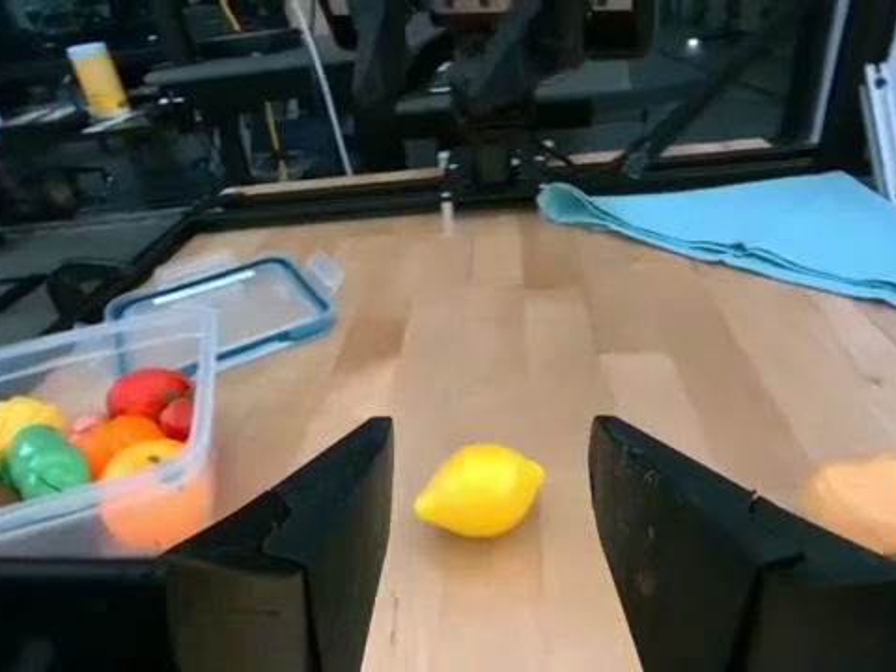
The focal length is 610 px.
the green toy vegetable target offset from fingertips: 20.6 cm to the left, 10.3 cm down, 16.2 cm forward
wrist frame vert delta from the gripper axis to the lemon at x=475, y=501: 10.7 cm down
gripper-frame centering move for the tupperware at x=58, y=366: 26.2 cm to the left, 9.4 cm down
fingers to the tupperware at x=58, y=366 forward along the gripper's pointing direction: 26.8 cm
